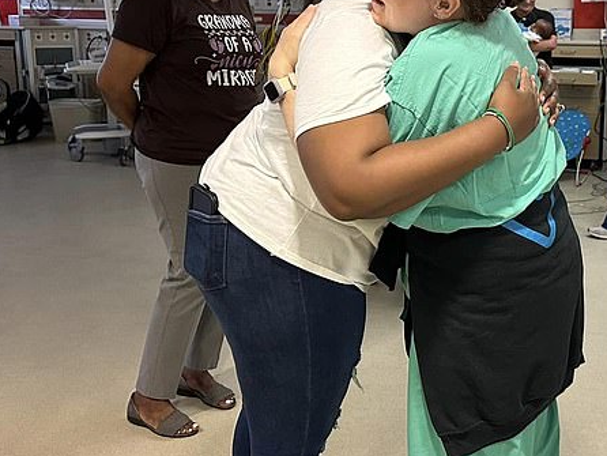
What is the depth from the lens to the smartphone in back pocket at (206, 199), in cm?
151.2
